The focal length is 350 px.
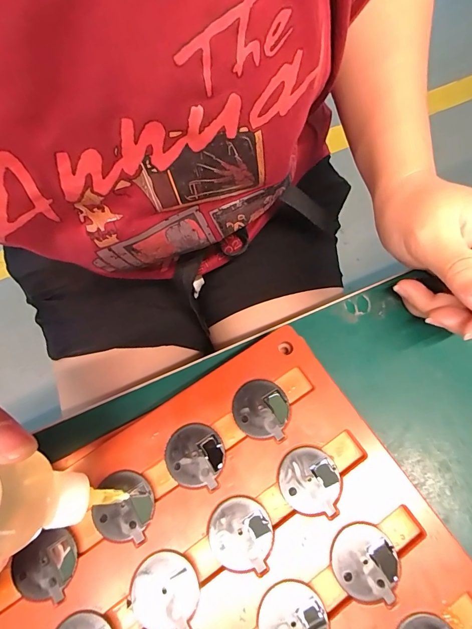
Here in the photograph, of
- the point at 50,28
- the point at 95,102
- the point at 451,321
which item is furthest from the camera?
the point at 451,321

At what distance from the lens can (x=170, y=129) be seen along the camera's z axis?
179 millimetres

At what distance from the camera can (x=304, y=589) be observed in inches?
6.04

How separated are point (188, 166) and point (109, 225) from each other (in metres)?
0.064

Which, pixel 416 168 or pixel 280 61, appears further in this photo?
pixel 416 168

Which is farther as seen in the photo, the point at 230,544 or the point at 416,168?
the point at 416,168

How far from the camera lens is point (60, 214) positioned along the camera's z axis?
0.207m

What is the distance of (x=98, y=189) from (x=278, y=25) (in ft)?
0.390

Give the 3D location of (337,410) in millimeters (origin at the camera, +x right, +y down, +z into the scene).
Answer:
(52, 49, 181)

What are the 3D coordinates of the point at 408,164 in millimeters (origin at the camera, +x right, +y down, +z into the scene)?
(105, -92, 216)

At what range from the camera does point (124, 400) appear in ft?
0.683

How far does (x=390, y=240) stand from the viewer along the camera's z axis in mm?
205

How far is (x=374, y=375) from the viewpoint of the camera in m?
0.207

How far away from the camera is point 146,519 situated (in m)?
0.164

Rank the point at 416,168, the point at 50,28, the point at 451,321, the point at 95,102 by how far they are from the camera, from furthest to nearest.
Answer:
the point at 416,168
the point at 451,321
the point at 95,102
the point at 50,28

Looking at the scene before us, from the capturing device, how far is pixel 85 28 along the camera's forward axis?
0.461ft

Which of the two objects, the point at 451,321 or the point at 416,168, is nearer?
the point at 451,321

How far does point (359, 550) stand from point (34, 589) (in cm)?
14.4

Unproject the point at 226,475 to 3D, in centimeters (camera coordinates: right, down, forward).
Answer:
(-0.4, 7.8, 17.1)

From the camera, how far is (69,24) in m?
0.139

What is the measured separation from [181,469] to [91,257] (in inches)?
5.99

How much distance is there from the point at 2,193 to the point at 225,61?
128mm
